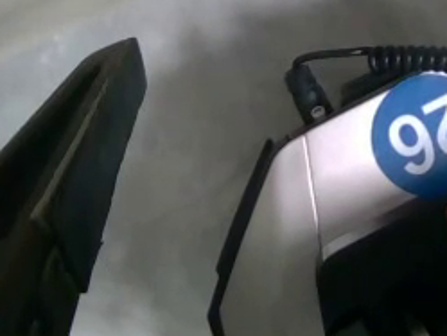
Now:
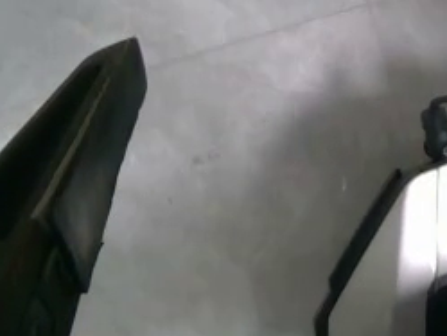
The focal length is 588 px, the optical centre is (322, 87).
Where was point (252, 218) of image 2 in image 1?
hidden
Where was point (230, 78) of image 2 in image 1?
hidden
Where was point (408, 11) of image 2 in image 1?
out of view
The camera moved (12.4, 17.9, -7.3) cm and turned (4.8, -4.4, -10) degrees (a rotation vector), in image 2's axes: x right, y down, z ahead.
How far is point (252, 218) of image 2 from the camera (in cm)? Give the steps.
Match in image 1: hidden, so can't triangulate
Depth by eye ≈ 74.4 cm
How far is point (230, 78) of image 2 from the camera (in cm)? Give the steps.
Match in image 1: hidden, so can't triangulate
Depth by eye ≈ 74.7 cm
